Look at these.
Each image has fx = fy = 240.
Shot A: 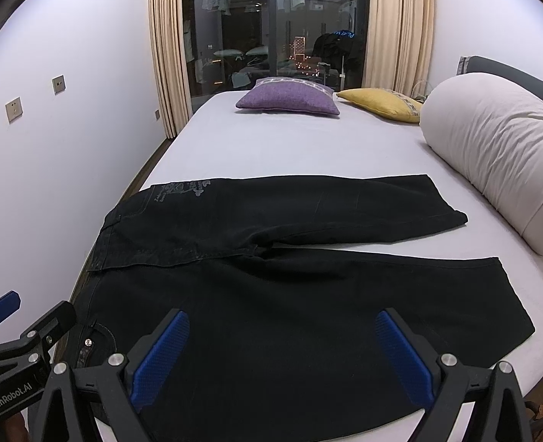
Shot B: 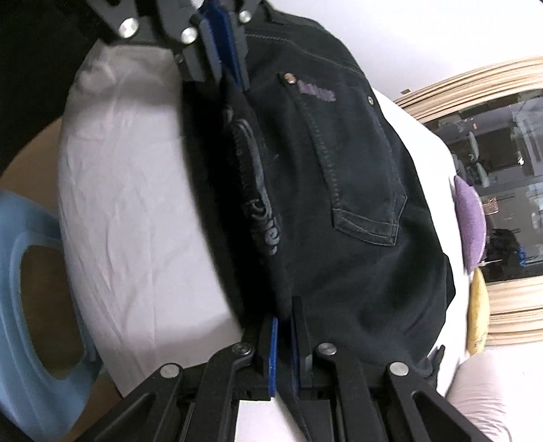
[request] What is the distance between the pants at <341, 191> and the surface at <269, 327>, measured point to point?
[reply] In the real scene, the pants at <341, 191> and the surface at <269, 327> are separated by 11.1 centimeters, point to point.
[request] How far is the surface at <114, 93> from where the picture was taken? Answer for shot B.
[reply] The surface at <114, 93> is at a depth of 10.1 centimeters.
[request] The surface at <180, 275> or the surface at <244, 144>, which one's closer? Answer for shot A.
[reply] Of the surface at <244, 144> and the surface at <180, 275>, the lower depth value goes to the surface at <180, 275>.
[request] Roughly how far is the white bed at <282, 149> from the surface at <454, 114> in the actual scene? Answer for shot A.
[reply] The white bed at <282, 149> and the surface at <454, 114> are 57.8 centimeters apart.
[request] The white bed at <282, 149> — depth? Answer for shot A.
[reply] The distance between the camera and the white bed at <282, 149> comes out to 66.3 centimeters.
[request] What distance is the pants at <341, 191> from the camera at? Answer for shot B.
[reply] From the lens, the pants at <341, 191> are about 16.5 centimeters away.
